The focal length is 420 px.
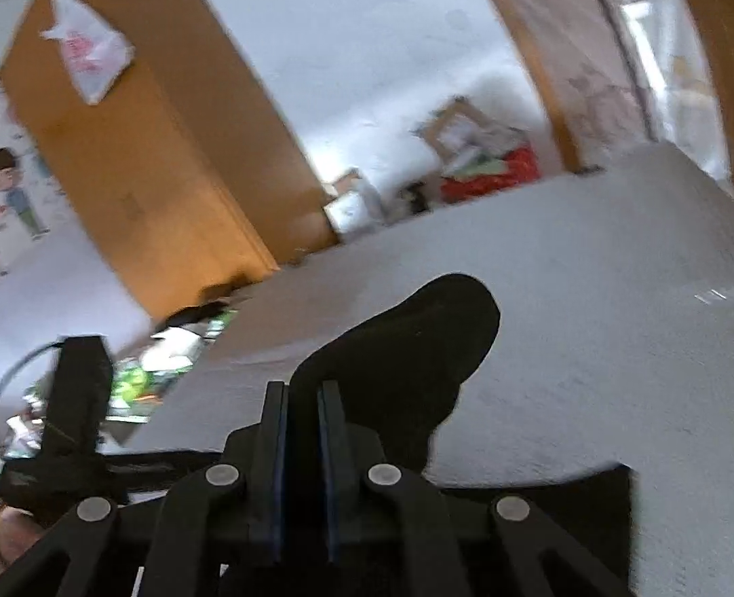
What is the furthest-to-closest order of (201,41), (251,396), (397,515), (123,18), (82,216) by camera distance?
(82,216)
(201,41)
(123,18)
(251,396)
(397,515)

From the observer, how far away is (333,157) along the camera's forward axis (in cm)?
164.6

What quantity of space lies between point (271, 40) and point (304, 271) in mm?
1144

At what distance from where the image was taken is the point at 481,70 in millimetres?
1262

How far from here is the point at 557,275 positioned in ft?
1.364

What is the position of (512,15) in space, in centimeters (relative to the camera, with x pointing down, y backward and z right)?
(-93.1, -110.5, 53.5)

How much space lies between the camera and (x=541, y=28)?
51.21 inches

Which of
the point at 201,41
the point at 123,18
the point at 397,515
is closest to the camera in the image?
the point at 397,515

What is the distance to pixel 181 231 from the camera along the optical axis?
1330 mm

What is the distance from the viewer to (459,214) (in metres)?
0.677

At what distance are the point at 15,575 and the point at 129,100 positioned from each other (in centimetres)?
141.1

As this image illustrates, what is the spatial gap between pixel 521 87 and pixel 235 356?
4.216 feet

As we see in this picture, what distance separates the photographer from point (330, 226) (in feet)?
5.511

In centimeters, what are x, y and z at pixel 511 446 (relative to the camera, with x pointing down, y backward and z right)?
(10.8, -28.1, 10.9)

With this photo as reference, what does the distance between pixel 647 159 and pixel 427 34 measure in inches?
41.28

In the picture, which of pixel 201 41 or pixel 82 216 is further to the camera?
pixel 82 216

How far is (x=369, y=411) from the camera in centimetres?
13.2

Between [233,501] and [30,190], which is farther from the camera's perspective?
[30,190]

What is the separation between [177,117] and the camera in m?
1.080

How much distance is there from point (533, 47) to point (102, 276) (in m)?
1.955

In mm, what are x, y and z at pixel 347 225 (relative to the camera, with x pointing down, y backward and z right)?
(-292, -1658, -76)

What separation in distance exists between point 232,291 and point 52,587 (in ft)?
4.773

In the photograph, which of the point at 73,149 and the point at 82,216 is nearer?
the point at 73,149
